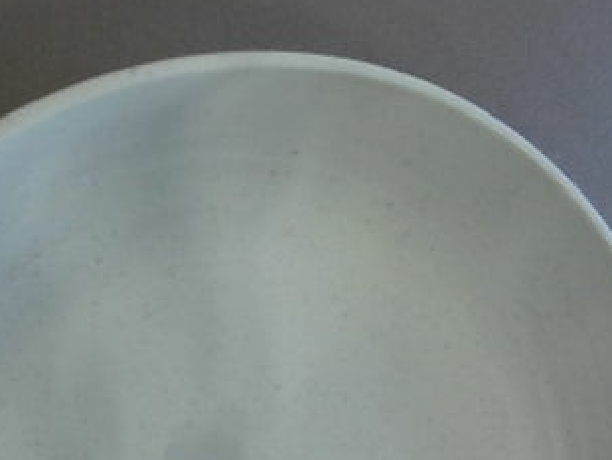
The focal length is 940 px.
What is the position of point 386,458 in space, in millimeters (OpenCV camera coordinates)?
(17, 48, 207)

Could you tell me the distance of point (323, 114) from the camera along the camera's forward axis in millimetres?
178

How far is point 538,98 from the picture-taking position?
22.8 cm

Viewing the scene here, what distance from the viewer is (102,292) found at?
6.89 inches

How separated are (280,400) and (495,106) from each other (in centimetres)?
8.5

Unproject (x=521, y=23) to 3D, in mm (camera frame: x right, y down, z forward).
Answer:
(51, -49, 225)

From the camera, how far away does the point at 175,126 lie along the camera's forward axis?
16.6 cm

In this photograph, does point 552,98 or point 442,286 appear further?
point 552,98

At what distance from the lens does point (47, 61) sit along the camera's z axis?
0.569ft

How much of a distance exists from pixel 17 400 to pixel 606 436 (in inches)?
5.18

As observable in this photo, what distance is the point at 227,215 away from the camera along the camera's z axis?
0.183 metres

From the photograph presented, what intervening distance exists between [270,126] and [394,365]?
0.062 meters

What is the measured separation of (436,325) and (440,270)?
0.040ft

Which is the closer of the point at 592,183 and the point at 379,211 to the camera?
the point at 379,211

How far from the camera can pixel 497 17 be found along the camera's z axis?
0.222 meters

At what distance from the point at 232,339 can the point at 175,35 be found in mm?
62

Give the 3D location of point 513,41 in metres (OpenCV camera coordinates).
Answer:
(0.049, -0.044, 0.224)

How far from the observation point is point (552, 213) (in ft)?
0.656

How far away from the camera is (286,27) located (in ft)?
0.646

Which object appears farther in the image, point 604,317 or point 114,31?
point 604,317

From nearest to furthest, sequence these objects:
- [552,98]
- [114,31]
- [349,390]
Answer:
[114,31]
[349,390]
[552,98]

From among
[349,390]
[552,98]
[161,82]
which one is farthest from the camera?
[552,98]
